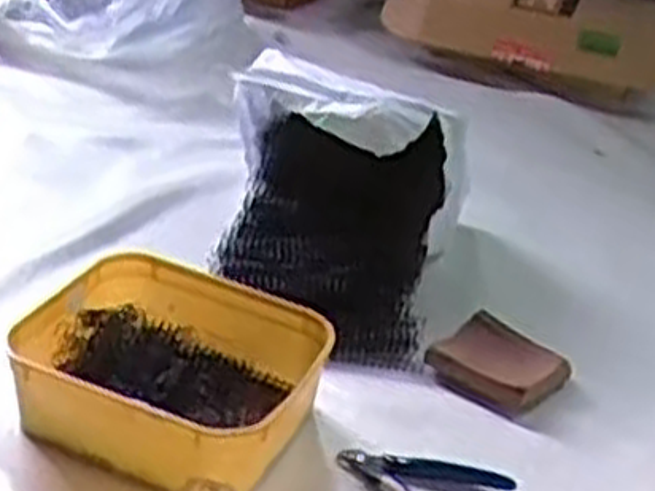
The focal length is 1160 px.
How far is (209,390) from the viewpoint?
2.691ft

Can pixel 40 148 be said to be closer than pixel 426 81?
Yes

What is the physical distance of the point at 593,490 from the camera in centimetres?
81.2

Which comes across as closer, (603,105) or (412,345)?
(412,345)

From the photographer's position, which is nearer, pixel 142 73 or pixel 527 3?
pixel 142 73

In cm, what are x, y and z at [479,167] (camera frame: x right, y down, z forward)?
(14.9, -7.6, 113.2)

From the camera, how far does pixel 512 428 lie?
0.86 meters

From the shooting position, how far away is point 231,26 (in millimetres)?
1467

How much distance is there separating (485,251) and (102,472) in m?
0.44

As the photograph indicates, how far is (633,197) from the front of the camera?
119.4 centimetres

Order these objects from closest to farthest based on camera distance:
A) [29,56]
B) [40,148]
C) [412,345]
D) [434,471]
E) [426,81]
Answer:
[434,471], [412,345], [40,148], [29,56], [426,81]

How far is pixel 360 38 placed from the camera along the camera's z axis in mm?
1559

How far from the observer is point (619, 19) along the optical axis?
151.8 centimetres

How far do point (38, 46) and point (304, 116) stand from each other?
1.590 ft

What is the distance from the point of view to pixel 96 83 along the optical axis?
1.35 meters

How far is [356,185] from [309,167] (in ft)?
0.15

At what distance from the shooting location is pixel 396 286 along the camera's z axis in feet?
3.20

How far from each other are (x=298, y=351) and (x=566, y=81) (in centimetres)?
73.3

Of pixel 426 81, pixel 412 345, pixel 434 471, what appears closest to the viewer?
pixel 434 471

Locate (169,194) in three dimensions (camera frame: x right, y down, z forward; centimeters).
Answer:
(-15.6, -5.0, 114.5)

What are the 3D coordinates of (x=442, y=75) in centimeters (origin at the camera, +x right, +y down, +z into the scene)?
(14.9, -22.0, 149.2)

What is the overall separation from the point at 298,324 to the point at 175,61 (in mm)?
634

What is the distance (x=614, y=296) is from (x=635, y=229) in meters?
0.12
